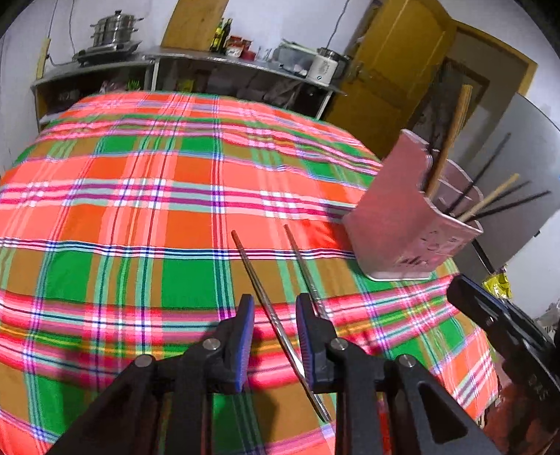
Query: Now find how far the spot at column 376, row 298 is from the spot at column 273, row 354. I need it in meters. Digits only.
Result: 0.128
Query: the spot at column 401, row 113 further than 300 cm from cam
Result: No.
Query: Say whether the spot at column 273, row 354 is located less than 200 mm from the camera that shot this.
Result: Yes.
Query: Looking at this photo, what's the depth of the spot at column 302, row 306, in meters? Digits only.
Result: 0.106
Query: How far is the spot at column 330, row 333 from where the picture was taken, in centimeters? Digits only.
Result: 8.7
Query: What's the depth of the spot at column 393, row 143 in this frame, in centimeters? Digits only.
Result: 184.9
